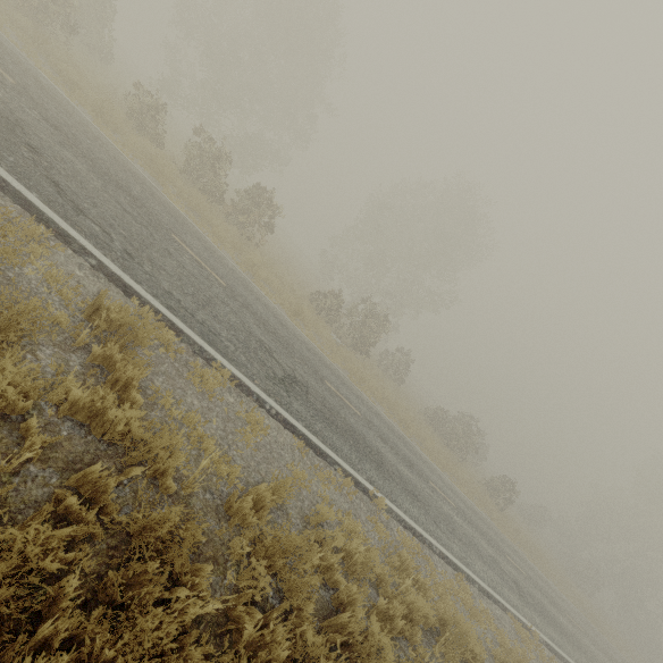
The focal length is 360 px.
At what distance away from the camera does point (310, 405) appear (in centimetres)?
864

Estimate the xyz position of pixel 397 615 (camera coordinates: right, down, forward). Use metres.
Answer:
(0.93, 3.94, 5.00)

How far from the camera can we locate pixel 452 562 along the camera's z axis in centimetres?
926

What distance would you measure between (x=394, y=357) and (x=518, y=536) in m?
15.0

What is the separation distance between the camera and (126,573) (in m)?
2.94

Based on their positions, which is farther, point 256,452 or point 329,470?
point 329,470

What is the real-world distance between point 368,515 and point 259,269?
38.4 ft

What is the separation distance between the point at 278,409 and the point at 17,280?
442 cm

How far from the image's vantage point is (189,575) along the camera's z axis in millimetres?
3179

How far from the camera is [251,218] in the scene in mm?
18569

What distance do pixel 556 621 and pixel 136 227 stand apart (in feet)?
65.2

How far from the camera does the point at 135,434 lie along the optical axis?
3.57 m

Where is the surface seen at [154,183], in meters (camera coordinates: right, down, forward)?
(-6.19, -5.20, 12.95)

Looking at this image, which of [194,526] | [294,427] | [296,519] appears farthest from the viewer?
[294,427]

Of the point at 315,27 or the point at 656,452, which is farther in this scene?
the point at 656,452

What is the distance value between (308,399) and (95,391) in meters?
5.44

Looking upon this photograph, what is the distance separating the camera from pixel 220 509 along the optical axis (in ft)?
13.9

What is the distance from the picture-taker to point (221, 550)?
386 centimetres

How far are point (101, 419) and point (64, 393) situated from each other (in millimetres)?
417

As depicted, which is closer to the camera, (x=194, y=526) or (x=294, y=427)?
(x=194, y=526)

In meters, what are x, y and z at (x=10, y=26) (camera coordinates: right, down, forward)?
(-10.14, -9.65, 11.81)

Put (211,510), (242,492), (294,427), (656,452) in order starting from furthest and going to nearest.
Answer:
1. (656,452)
2. (294,427)
3. (242,492)
4. (211,510)
